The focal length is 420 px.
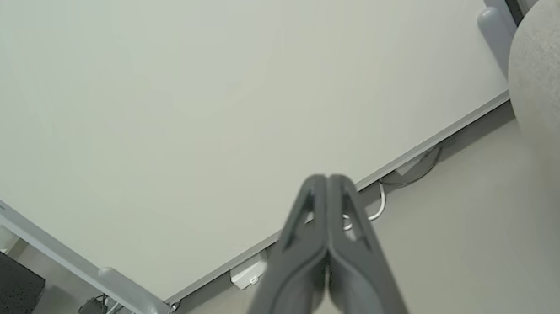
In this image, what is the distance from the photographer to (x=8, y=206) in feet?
2.949

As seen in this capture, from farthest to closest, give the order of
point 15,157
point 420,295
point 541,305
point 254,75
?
point 15,157, point 254,75, point 420,295, point 541,305

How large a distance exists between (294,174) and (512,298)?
1.477 ft

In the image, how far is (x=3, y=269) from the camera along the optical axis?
2.117 metres

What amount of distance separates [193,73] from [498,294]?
0.600 metres

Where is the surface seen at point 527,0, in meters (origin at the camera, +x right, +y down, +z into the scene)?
(0.406, -0.260, 0.637)

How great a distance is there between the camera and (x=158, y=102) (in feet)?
2.506

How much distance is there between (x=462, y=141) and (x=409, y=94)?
19.4 centimetres

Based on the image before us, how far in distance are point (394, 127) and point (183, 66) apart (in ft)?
1.295

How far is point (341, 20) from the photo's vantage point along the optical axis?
26.60 inches

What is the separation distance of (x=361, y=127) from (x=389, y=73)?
11.6 centimetres

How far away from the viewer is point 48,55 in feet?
2.386

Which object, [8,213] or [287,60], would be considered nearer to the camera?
[287,60]

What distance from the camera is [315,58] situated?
0.710 m

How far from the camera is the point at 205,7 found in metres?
0.675

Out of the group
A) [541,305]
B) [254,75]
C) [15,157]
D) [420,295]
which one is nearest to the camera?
[541,305]

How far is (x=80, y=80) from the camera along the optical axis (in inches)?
29.42

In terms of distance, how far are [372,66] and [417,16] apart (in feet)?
0.362

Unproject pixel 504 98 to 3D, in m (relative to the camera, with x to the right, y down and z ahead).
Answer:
(0.422, -0.112, 0.735)

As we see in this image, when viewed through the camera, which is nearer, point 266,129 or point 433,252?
point 433,252

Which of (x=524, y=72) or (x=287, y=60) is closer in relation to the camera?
(x=524, y=72)

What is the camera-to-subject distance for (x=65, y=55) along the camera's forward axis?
2.381ft

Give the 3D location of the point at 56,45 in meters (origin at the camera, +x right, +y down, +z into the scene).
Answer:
(-0.363, -0.181, 0.717)
